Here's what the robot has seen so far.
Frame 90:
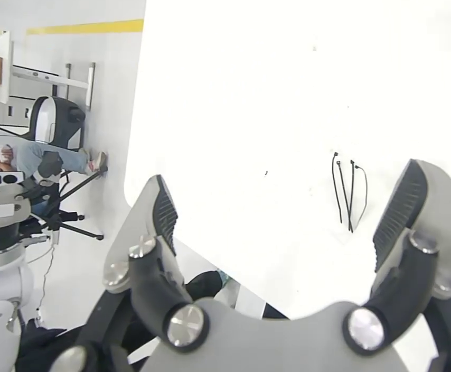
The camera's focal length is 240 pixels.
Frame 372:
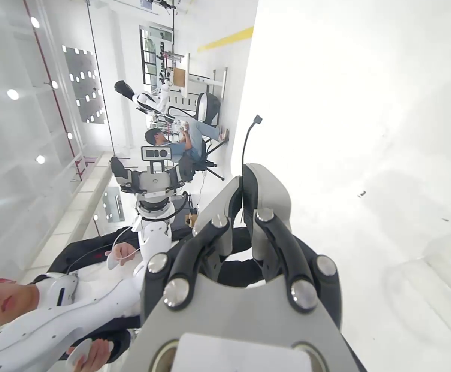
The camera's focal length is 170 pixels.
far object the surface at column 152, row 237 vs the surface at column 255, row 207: The surface at column 152, row 237
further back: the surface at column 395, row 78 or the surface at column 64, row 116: The surface at column 64, row 116
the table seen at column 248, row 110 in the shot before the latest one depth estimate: 40.8 centimetres
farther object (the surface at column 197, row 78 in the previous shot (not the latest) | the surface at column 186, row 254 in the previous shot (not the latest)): The surface at column 186, row 254 in the previous shot (not the latest)
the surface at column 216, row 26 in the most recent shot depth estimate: 279.6 centimetres
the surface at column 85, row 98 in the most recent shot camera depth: 521.2 centimetres
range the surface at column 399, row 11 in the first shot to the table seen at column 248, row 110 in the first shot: 25.8 centimetres
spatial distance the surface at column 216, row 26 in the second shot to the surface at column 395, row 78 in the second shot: 380.4 centimetres
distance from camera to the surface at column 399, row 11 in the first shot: 22.3 centimetres
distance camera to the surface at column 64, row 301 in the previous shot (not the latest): 346.0 centimetres
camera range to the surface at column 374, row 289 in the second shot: 20.4 centimetres
